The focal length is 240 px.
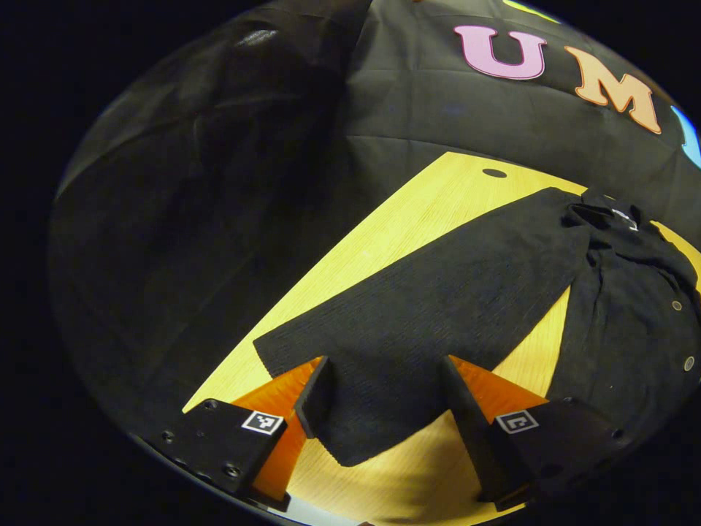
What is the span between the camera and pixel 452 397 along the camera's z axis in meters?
0.092

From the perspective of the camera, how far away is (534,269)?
16.0cm

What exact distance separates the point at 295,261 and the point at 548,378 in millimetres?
598

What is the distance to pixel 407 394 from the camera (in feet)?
0.358

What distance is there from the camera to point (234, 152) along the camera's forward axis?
1.137 feet

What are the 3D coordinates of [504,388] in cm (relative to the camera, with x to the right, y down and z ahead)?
(7.0, 6.9, 7.6)

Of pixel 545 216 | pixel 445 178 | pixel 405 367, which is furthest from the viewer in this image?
pixel 445 178

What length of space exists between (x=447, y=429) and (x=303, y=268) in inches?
23.37

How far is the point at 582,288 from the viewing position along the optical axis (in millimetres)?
128

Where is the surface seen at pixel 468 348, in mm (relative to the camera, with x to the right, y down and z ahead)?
(73, 62, 124)

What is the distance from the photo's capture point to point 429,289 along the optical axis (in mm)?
165

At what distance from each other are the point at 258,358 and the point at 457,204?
284 millimetres

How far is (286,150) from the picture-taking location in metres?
0.475

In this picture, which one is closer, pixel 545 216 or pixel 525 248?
pixel 525 248

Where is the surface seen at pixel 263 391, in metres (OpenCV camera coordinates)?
(-0.045, 0.070, 0.091)

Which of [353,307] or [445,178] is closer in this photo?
[353,307]

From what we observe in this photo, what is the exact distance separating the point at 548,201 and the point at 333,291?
35.3cm

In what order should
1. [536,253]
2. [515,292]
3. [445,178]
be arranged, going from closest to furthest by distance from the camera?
[515,292], [536,253], [445,178]

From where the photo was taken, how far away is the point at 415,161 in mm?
706

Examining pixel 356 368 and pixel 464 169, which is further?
pixel 464 169

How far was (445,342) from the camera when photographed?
13.0cm

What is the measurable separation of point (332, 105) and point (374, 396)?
30.90 inches

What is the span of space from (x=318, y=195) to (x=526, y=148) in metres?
0.664
